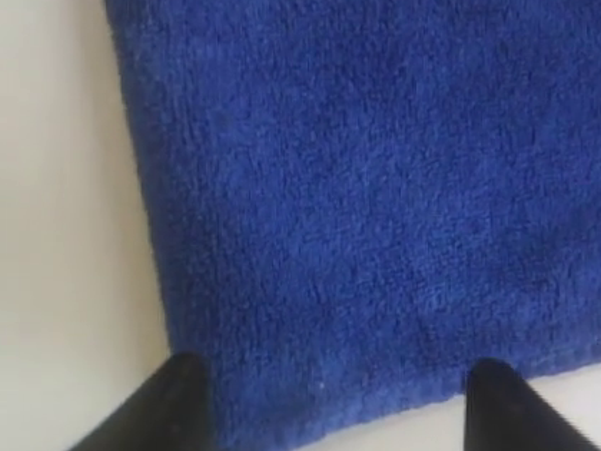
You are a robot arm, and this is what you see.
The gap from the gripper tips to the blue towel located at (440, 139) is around 0.065 meters.
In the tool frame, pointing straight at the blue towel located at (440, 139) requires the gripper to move up.
